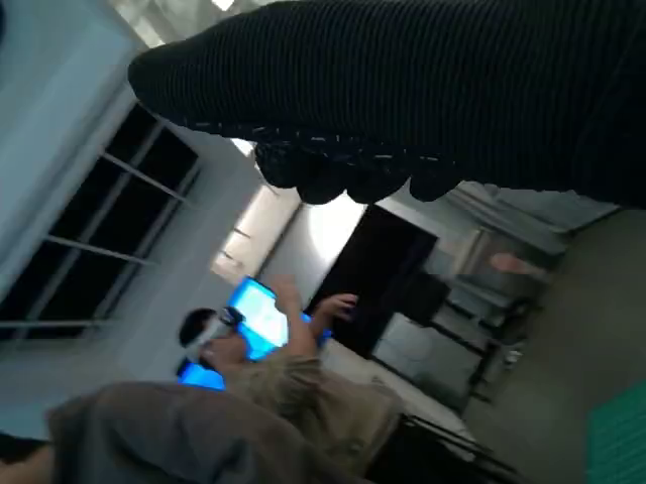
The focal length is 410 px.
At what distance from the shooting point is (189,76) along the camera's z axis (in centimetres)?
7.7

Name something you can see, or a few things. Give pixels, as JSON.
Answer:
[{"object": "person", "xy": [272, 393]}]

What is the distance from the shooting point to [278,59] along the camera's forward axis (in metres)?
0.069
